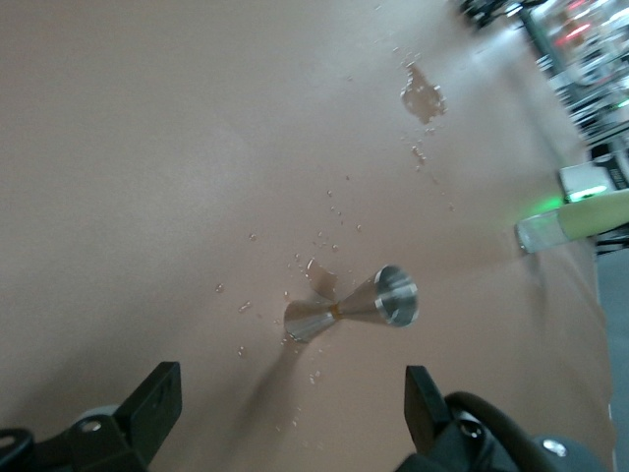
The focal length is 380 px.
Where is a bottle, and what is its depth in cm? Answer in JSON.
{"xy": [595, 215], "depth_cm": 69.2}
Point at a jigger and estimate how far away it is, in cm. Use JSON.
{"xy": [385, 299], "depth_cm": 29.1}
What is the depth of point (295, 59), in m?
0.492
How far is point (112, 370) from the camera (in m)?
0.252
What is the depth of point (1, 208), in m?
0.240
